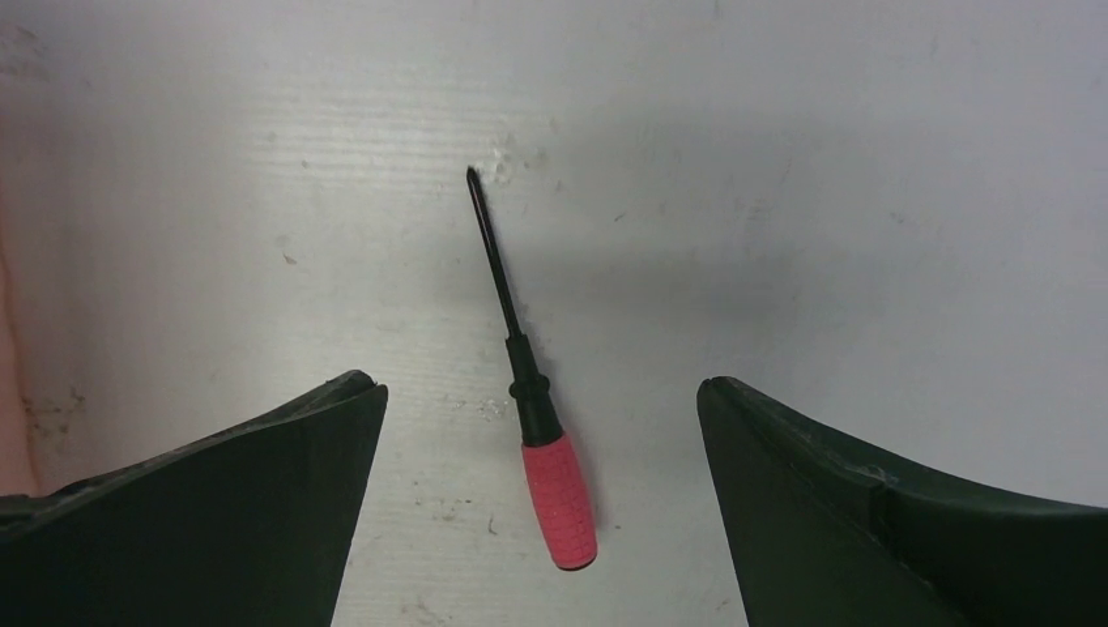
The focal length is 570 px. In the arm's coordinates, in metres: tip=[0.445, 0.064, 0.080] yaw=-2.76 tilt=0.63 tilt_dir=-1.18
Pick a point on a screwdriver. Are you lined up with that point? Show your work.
Screwdriver: at (555, 482)
Where the gripper would land if lowered vertically: (542, 314)
Error right in the picture ≈ 0.006 m
Error up in the picture ≈ -0.061 m
Picture right, in the arm's axes = (cos(yaw), sin(yaw)) = (cos(-2.76), sin(-2.76)) = (-0.928, -0.372)
Picture up, in the arm's axes = (-sin(yaw), cos(yaw)) = (0.372, -0.928)
Move = error right × picture right + error up × picture up = 0.006 × (-0.928, -0.372) + (-0.061) × (0.372, -0.928) = (-0.028, 0.054) m
Goal = tip + move = (0.445, 0.064) + (-0.028, 0.054) = (0.417, 0.118) m
Length of the move = √((-0.028)² + 0.054²) = 0.061 m
Lined up (within 0.02 m)? 0.061 ≥ 0.02, so no
